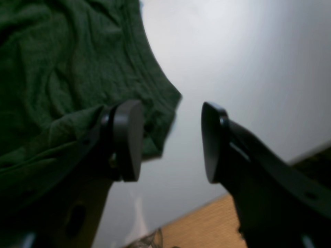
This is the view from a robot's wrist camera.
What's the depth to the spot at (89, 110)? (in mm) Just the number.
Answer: 248
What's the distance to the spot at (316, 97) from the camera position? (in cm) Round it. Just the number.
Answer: 20
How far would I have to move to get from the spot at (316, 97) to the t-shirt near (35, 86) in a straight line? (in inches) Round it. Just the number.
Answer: 14
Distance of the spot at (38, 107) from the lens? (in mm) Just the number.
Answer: 273
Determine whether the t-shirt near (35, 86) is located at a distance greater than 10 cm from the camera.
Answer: yes
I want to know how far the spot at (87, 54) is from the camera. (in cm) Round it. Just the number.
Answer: 27
